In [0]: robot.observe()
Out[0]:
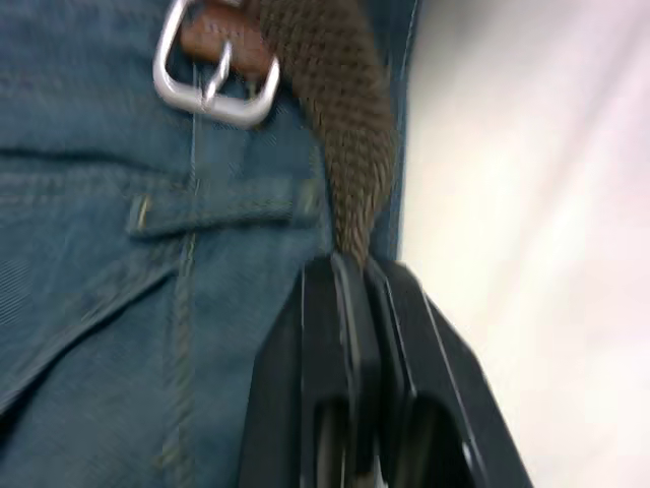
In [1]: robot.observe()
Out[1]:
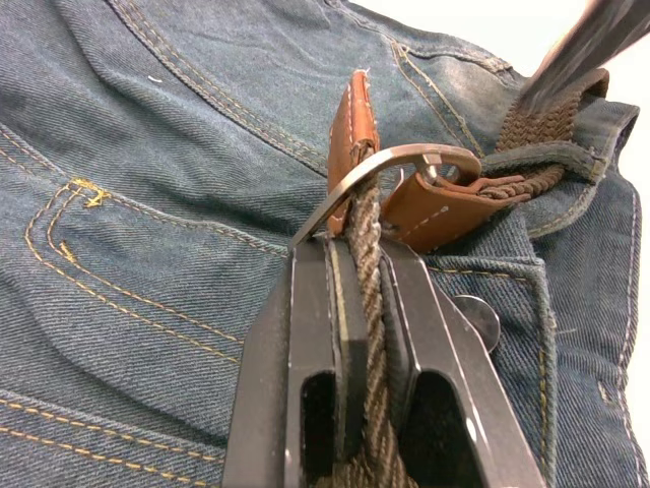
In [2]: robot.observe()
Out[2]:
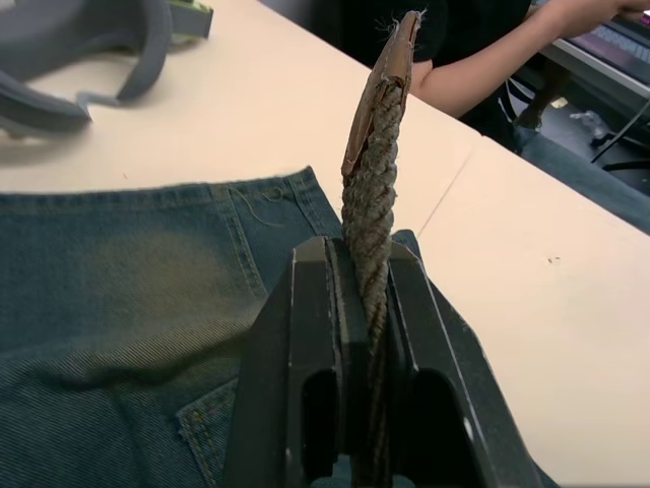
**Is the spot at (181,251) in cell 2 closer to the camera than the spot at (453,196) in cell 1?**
No

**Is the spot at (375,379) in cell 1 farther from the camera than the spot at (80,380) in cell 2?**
No

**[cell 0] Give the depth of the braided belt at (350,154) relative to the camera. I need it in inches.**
3.9 inches

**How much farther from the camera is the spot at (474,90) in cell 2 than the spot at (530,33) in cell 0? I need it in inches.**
19.4 inches

